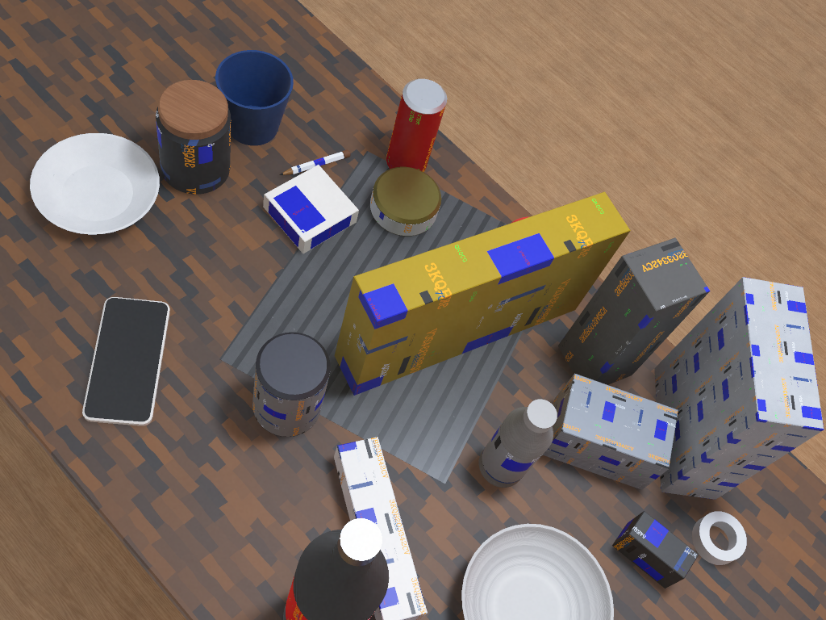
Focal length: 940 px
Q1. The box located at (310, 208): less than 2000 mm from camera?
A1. Yep

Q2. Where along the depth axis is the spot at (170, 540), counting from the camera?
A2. About 932 mm

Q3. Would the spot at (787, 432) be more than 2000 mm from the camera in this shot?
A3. Nope

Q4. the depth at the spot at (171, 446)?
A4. About 977 mm

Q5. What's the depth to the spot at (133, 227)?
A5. About 1092 mm

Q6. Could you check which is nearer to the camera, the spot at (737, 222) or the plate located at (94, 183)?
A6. The plate located at (94, 183)

